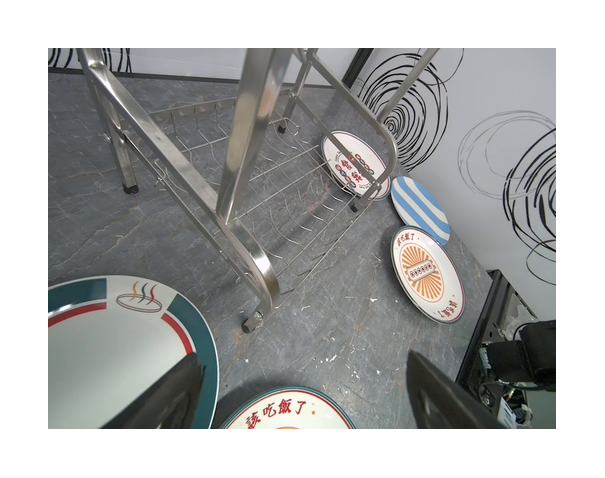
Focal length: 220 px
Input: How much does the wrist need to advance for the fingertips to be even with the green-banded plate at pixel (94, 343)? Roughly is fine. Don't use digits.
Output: eighty-four millimetres
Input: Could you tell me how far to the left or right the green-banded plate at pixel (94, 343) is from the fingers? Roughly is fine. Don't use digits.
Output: left: one hundred ninety-six millimetres
